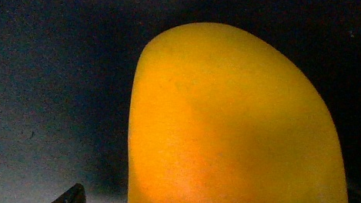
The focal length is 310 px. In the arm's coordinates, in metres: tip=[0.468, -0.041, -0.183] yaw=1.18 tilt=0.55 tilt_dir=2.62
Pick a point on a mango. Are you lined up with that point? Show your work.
Mango: pixel (236, 133)
Going straight down, the gripper lands at: (209, 197)
Offset right in the picture ≈ 0.000 m
Offset up in the picture ≈ 0.022 m
Picture right, in the arm's axes = (cos(yaw), sin(yaw)) = (cos(1.18), sin(1.18)) = (0.381, 0.925)
Picture up, in the arm's axes = (-sin(yaw), cos(yaw)) = (-0.925, 0.381)
Move = offset right × picture right + offset up × picture up = 0.000 × (0.381, 0.925) + 0.022 × (-0.925, 0.381) = (-0.020, 0.008) m
Goal = tip + move = (0.468, -0.041) + (-0.020, 0.008) = (0.448, -0.033) m
Length of the move = √((-0.020)² + 0.008²) = 0.022 m
Lined up (within 0.02 m)? 0.022 ≥ 0.02, so no
